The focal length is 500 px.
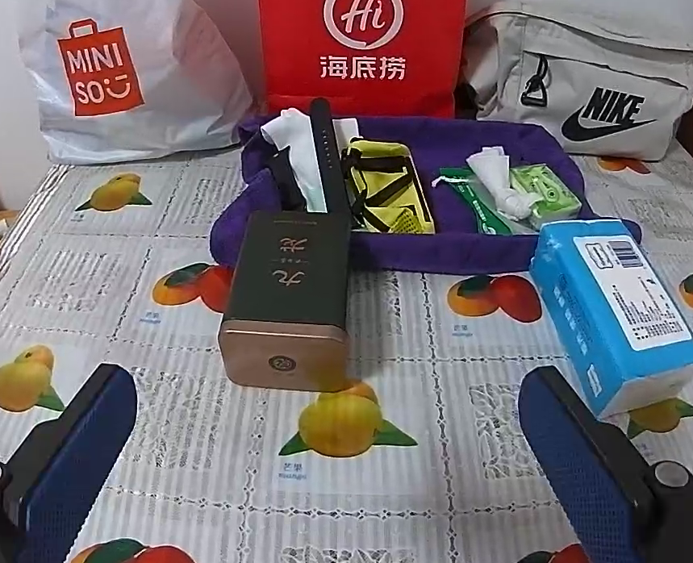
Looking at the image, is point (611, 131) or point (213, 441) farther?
point (611, 131)

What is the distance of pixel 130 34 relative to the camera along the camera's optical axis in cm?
38.9

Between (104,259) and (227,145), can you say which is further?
(227,145)

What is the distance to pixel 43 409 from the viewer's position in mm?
305

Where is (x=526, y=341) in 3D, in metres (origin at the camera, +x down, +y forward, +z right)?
(0.049, 0.373, 0.142)

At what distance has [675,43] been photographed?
1.628 ft

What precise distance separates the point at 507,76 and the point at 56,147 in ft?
1.821

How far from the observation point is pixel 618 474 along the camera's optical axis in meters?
0.073

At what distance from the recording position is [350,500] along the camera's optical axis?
282 millimetres

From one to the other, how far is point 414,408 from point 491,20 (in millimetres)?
449

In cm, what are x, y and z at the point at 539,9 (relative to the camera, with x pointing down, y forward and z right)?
(-31.0, 48.2, 22.9)

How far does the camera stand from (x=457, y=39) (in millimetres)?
490

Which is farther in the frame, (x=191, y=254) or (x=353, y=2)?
(x=353, y=2)

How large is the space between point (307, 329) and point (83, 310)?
208mm

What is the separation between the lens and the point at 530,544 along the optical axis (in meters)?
0.260

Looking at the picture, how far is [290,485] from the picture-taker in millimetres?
286

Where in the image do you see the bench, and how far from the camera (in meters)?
(336, 560), 0.256 meters

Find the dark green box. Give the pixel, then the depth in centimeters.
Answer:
(291, 294), 31.6 centimeters

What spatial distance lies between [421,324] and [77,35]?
16.39 inches
